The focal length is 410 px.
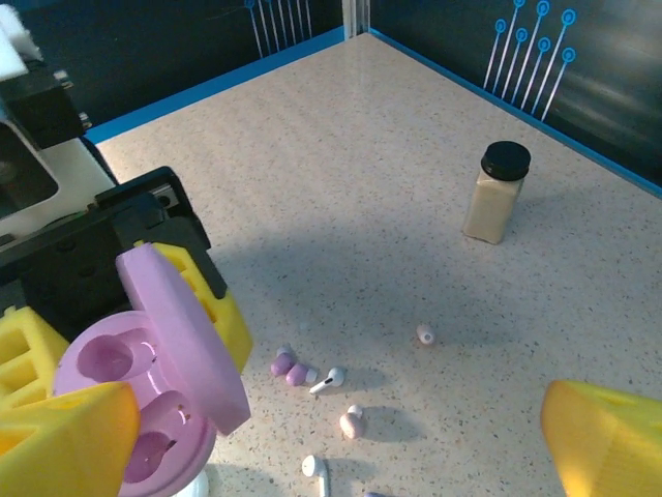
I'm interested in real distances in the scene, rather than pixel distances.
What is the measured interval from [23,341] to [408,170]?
46.2 cm

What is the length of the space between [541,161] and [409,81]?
0.839 ft

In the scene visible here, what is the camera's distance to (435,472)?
0.32m

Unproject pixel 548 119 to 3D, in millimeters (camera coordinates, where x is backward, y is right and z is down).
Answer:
(-577, 311, -191)

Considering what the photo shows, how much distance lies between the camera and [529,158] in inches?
14.50

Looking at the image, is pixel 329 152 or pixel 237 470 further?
pixel 329 152

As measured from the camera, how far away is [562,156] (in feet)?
1.71

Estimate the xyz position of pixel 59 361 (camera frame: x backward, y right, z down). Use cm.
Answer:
(-13.3, -9.0, 3.6)

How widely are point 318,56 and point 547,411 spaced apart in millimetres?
750

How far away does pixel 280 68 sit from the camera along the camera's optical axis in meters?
0.71

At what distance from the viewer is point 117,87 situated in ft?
2.13

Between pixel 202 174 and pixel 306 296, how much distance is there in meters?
0.25

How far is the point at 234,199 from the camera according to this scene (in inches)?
20.47

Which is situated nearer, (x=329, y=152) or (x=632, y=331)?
(x=632, y=331)

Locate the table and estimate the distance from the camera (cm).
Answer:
[352,176], 52.8 cm

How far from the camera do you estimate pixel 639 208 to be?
1.506 ft

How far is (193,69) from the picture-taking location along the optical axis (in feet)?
2.30

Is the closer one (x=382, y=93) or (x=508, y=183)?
(x=508, y=183)

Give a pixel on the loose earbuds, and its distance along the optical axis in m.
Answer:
[296,371], 0.361 m
